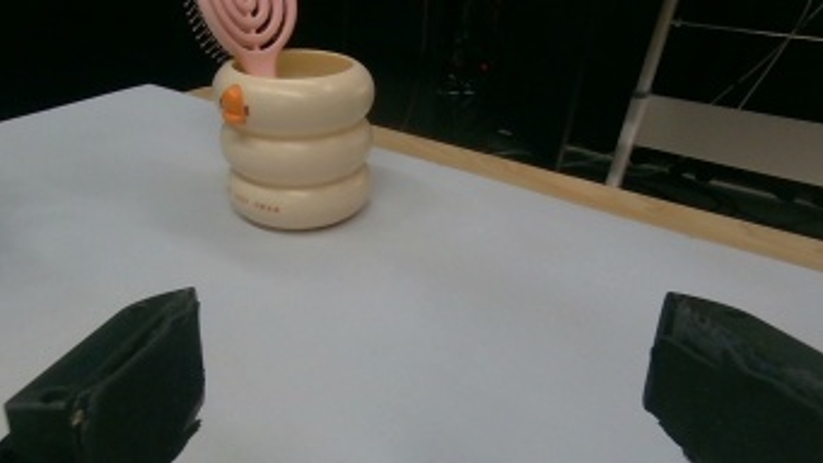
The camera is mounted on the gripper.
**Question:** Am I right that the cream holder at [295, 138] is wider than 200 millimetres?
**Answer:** no

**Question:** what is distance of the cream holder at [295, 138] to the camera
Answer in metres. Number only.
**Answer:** 0.317

